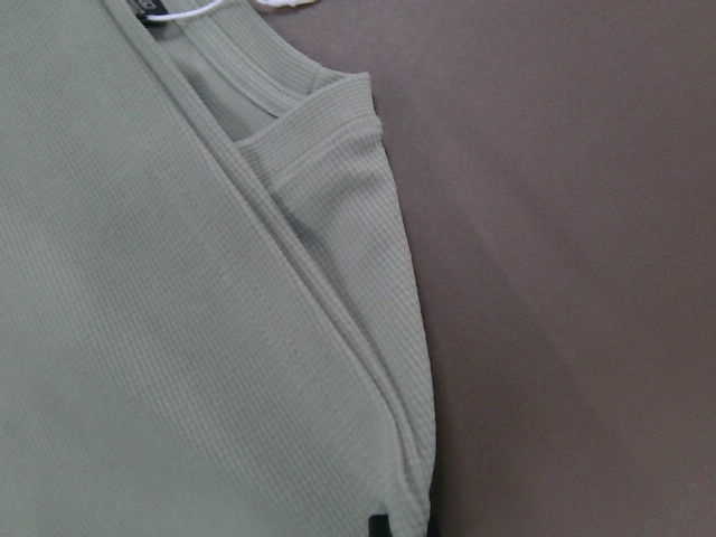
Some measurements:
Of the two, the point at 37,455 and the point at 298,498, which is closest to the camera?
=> The point at 298,498 sits closer.
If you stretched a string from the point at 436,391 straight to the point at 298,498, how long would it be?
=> My estimate is 5.8 centimetres.
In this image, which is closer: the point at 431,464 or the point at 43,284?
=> the point at 431,464
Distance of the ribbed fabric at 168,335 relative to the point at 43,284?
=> Approximately 5.8 centimetres.
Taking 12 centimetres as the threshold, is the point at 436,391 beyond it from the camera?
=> Yes.
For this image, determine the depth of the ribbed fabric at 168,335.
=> Roughly 18.3 centimetres from the viewpoint.
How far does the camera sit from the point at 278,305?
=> The camera is 18.1 centimetres from the point at 278,305.
